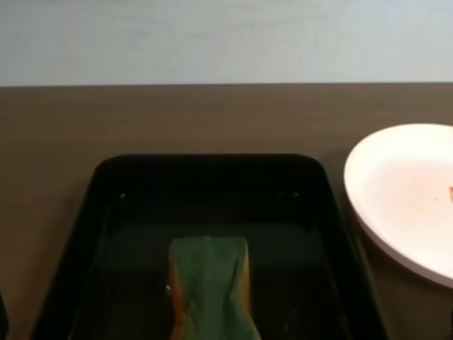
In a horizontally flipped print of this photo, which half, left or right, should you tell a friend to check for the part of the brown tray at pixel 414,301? left
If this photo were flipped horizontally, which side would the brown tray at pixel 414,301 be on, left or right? left
